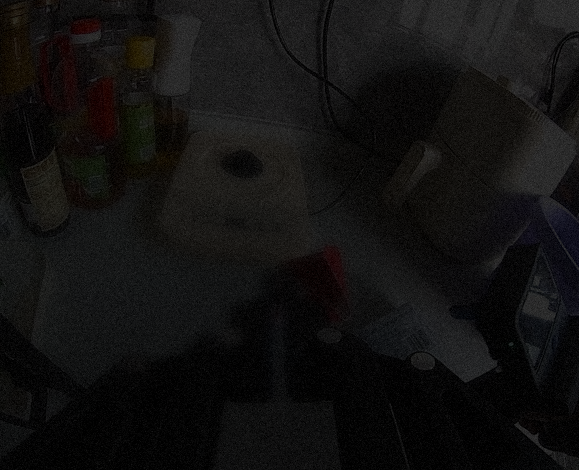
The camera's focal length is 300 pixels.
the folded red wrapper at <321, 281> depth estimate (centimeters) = 13.6
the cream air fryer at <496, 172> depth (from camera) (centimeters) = 31.3
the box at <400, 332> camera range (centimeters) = 28.8
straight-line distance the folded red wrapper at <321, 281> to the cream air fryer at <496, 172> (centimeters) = 32.0
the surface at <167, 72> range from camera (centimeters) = 30.8
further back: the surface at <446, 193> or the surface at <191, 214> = surface at <446, 193>
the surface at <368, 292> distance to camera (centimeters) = 34.4
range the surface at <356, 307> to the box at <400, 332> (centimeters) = 5.9
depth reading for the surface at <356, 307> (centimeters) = 32.5
